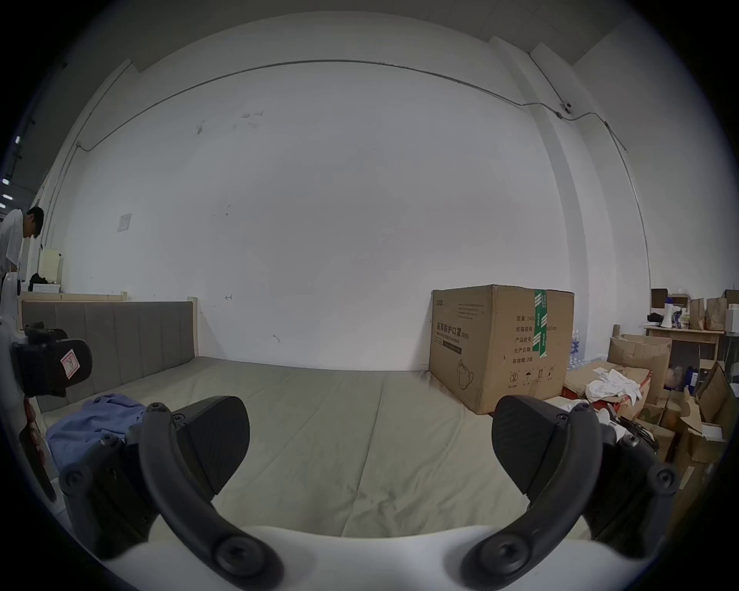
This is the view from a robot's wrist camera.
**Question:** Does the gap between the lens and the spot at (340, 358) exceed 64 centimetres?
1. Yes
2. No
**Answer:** 1.

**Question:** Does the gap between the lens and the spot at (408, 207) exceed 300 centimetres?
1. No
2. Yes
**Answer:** 1.

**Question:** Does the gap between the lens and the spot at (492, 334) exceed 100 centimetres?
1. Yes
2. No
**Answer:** 2.

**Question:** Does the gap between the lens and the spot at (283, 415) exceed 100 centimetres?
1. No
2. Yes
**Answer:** 1.

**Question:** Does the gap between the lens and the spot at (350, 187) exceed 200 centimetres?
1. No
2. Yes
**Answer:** 1.

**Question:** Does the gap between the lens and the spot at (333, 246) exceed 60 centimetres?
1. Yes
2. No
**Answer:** 1.

